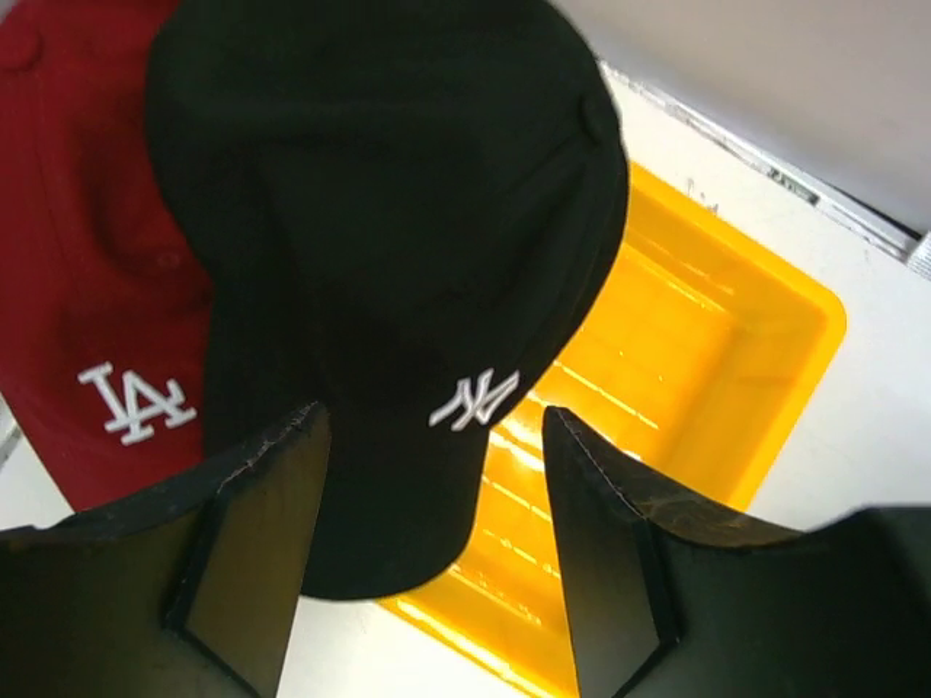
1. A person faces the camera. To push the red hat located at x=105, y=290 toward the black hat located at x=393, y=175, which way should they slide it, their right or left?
Left.
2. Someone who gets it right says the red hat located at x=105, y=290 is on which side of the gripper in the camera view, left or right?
Left.
